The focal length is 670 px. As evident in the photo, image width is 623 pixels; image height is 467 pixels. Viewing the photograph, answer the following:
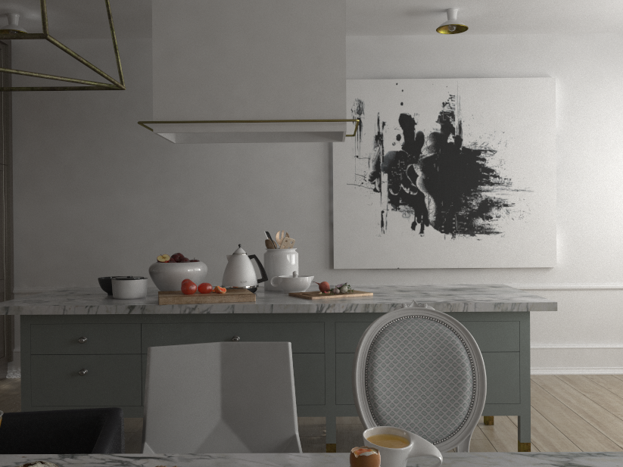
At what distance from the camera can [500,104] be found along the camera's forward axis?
4.62 metres

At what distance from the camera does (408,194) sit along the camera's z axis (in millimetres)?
4647

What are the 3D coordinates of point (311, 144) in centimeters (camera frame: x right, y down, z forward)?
(0, -63, 470)

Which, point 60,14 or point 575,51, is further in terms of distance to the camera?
point 575,51

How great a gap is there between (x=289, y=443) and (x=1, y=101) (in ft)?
12.8

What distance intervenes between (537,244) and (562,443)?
1.76 metres

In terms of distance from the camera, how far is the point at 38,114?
4.76 meters

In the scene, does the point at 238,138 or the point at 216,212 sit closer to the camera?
the point at 238,138

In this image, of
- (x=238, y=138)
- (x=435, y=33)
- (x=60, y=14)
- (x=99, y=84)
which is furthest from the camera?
(x=435, y=33)

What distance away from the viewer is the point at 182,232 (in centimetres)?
474

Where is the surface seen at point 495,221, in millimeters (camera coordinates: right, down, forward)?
(1276, -84, 4632)

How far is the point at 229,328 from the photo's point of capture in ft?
9.39

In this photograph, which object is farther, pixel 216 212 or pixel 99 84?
pixel 216 212

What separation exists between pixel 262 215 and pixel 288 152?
18.8 inches

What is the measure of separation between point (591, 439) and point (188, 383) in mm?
2331

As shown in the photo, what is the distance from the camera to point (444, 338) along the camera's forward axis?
181cm

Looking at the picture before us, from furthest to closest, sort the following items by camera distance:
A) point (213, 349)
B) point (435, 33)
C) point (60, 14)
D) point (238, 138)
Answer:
point (435, 33) > point (60, 14) > point (238, 138) > point (213, 349)

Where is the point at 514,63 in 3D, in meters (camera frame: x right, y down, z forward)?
(1.42, -1.19, 4.66)

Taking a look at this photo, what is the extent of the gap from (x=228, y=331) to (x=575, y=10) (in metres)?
2.98

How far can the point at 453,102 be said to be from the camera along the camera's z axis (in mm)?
4635

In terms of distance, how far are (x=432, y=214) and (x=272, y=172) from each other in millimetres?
1152

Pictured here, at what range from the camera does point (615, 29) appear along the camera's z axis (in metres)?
4.55

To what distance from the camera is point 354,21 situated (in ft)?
14.3
